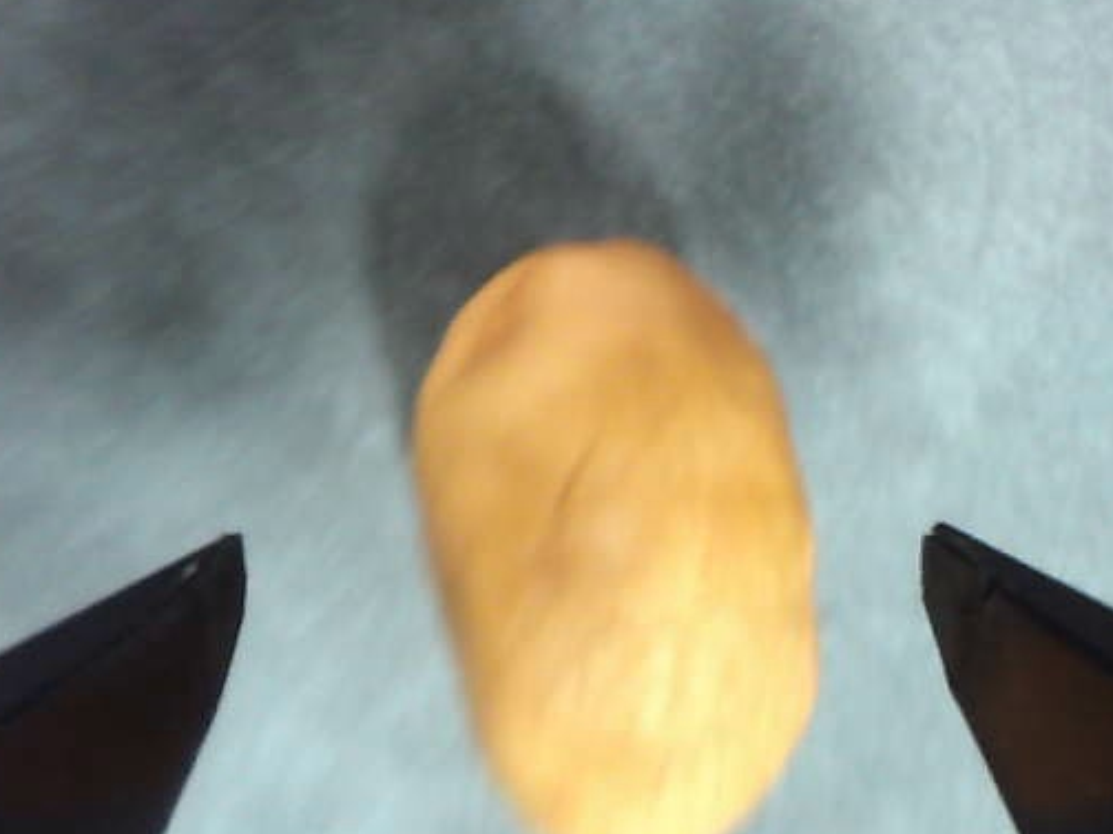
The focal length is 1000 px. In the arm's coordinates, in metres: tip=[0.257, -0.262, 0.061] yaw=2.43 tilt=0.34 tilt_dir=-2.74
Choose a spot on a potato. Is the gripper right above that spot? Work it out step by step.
Potato: at (616, 494)
Where the gripper would land: (586, 562)
Gap right in the image: about 0.004 m
Gap up in the image: about 0.010 m
Image right, in the arm's axes = (cos(yaw), sin(yaw)) = (cos(2.43), sin(2.43)) = (-0.757, 0.653)
Image up, in the arm's axes = (-sin(yaw), cos(yaw)) = (-0.653, -0.757)
Move = gap right * image right + gap up * image up = 0.004 * (-0.757, 0.653) + 0.010 * (-0.653, -0.757) = (-0.010, -0.005) m
New position = tip + move = (0.257, -0.262) + (-0.010, -0.005) = (0.247, -0.267) m
Distance to move = sqrt((-0.010)^2 + (-0.005)^2) = 0.011 m
Lined up (within 0.02 m)? 0.011 < 0.02, so yes
